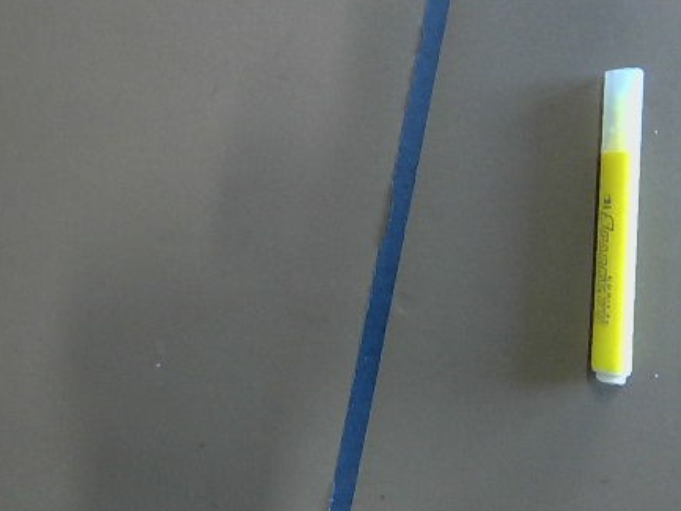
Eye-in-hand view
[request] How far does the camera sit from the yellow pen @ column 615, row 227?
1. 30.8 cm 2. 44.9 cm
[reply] 1
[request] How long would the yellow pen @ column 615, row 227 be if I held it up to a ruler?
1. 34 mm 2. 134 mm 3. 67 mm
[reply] 2
